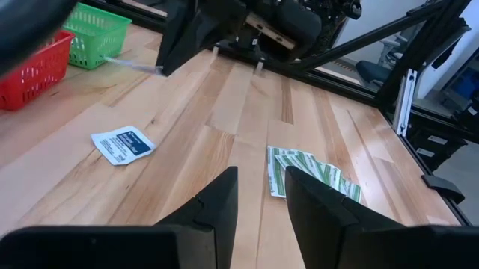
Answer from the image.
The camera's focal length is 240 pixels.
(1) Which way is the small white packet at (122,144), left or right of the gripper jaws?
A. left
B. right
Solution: A
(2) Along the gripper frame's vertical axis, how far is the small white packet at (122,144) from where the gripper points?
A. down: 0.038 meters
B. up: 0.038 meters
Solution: A
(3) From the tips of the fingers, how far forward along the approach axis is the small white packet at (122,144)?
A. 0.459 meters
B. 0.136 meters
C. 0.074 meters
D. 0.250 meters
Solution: B
